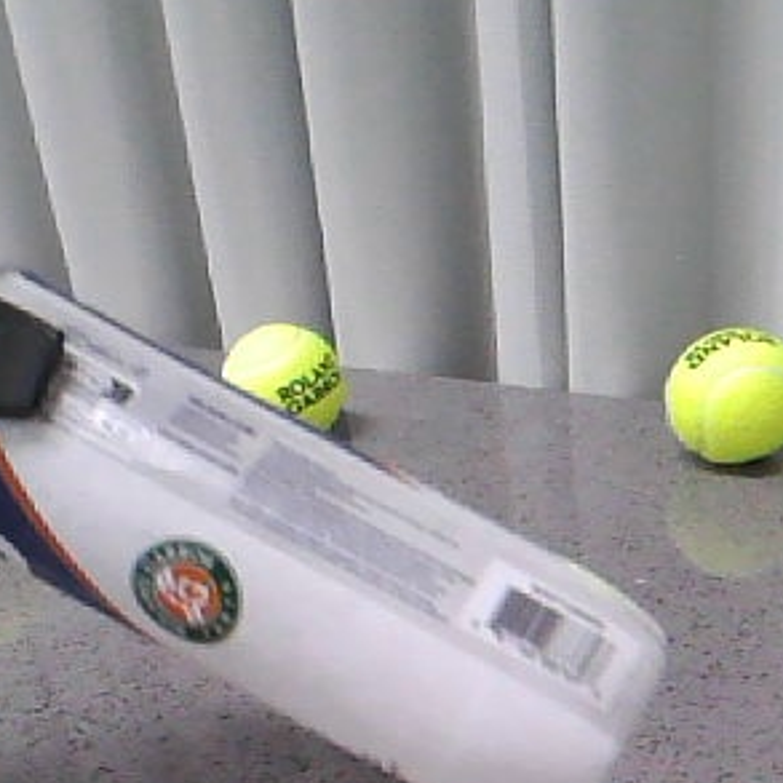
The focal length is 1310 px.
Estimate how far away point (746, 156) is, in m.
0.696
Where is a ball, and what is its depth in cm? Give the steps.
Location: (741, 383)
Endpoints: (737, 327), (737, 463)
Span in the image = 463 − 327 = 136 px
Actual span ≈ 6.7 cm
Distance = focal length × actual span / span in the image = 1310 × 6.7 / 136 = 64.5 cm
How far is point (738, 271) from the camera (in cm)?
73.1
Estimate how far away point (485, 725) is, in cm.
31.5
